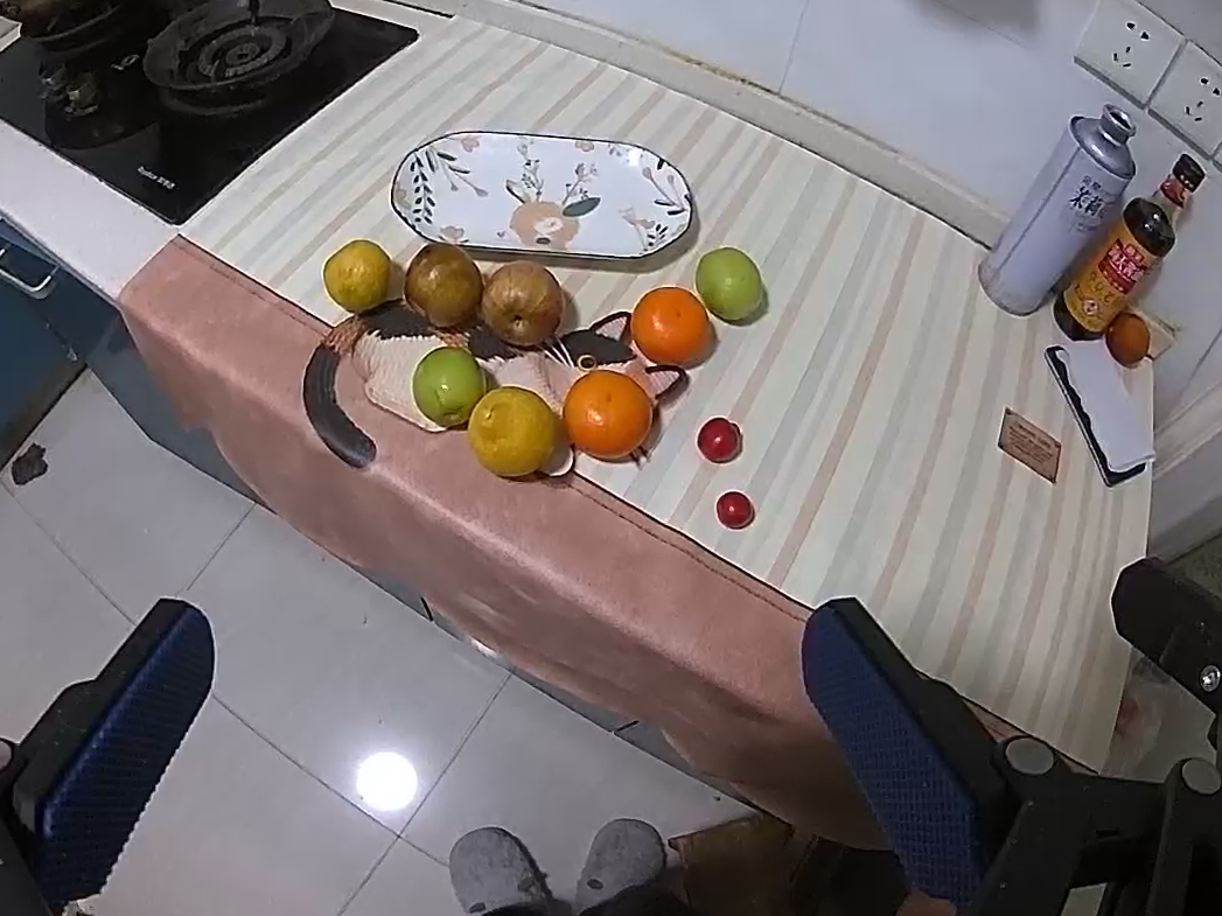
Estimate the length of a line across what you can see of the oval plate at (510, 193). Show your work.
Actual span: about 28.4 cm
Edges: (392, 184), (694, 206)
Apparent span = sqrt((694 - 392)^2 + (206 - 184)^2) = 303 px
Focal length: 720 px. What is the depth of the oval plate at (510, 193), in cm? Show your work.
Distance = focal length * actual span / apparent span = 720 * 28.4 / 303 = 67.5 cm
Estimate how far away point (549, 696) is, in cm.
116.8
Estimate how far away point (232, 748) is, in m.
1.109
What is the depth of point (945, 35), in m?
0.531
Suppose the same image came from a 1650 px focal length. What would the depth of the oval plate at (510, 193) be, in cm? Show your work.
Distance = focal length * actual span / apparent span = 1650 * 28.4 / 303 = 154.7 cm
